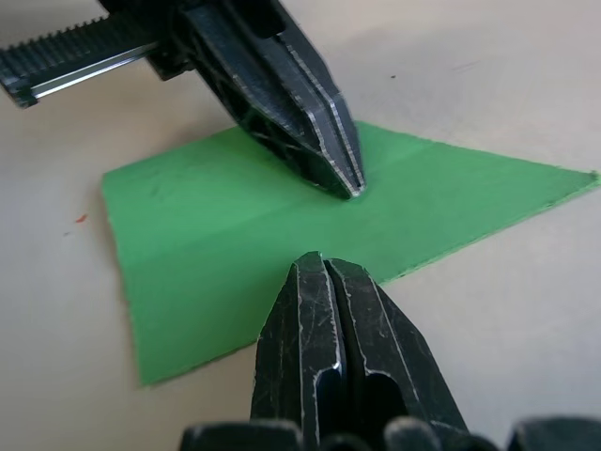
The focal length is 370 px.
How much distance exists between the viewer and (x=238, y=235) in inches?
4.64

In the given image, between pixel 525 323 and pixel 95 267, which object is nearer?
pixel 525 323

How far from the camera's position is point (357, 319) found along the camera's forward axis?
2.64 inches

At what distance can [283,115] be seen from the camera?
0.11 m

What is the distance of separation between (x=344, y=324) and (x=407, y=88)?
11.3 centimetres

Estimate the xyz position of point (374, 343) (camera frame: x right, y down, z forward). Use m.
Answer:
(0.013, 0.021, 0.063)

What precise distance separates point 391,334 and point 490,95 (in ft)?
0.38

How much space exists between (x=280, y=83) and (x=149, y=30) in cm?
4.5

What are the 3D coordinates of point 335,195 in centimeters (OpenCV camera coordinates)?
(1.1, -0.9, 11.8)

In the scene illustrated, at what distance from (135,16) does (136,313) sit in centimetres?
9.1

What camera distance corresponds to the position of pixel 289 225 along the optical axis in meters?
0.12

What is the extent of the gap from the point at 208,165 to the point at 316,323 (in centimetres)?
8.7

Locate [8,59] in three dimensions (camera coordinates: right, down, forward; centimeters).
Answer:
(-8.1, -4.6, 10.1)

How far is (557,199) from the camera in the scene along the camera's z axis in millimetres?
108

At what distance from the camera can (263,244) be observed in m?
0.12

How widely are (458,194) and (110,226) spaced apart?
116 millimetres

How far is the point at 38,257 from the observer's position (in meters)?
0.12

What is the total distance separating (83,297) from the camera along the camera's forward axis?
11.2 cm

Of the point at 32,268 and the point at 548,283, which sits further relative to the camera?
the point at 32,268

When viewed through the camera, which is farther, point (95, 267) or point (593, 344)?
point (95, 267)

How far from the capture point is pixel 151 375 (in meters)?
0.10
